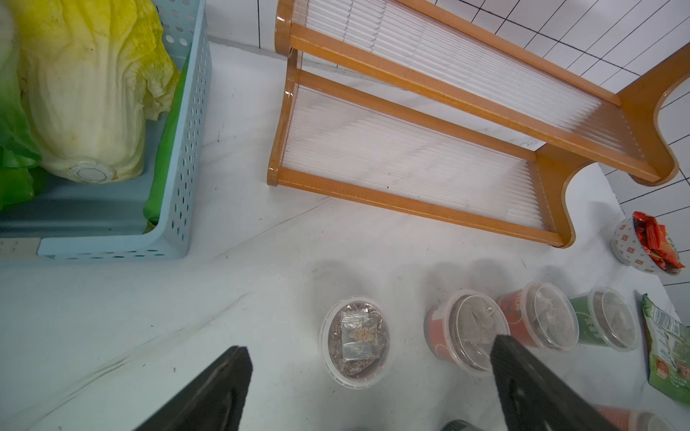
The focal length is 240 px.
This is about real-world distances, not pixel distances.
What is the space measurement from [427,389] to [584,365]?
0.277 m

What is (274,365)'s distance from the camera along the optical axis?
0.765ft

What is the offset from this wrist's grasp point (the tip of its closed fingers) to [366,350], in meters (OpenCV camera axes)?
(0.011, 0.060, 0.116)

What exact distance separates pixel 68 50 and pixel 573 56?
30.78 inches

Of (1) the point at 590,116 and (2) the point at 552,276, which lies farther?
(2) the point at 552,276

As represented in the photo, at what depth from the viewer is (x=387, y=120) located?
0.415 meters

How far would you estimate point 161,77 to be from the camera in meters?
0.279

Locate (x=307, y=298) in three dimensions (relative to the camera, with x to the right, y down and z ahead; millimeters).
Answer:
(-50, 85, 266)

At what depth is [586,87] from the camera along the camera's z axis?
0.318 m

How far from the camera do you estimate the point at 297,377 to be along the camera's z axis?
0.773ft

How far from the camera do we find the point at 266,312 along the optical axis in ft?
0.813

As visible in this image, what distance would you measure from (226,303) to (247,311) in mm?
22

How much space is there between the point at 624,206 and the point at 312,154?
0.749 metres

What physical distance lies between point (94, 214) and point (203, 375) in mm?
265

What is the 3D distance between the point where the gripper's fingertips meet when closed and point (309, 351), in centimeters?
17.7

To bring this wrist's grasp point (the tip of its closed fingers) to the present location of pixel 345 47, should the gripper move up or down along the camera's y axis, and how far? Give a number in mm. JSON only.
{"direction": "up", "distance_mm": 181}

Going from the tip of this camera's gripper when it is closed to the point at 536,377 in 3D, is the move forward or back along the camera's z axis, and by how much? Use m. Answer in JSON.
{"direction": "back", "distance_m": 0.020}

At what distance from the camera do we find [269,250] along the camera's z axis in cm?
27.2

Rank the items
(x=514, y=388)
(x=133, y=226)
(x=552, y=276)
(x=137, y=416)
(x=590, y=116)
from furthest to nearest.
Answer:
(x=552, y=276) > (x=590, y=116) > (x=133, y=226) > (x=137, y=416) > (x=514, y=388)

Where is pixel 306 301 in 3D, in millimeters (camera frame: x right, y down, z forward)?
(-52, 88, 264)

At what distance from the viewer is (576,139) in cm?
28.0

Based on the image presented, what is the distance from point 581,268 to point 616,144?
0.758 feet

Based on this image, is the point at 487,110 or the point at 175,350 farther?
the point at 487,110

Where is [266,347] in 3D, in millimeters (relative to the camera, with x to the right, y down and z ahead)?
(-85, 121, 236)

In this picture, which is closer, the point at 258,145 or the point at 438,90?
the point at 438,90

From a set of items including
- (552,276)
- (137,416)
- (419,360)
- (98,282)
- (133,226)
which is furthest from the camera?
(552,276)

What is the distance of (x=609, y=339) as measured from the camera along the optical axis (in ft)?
1.050
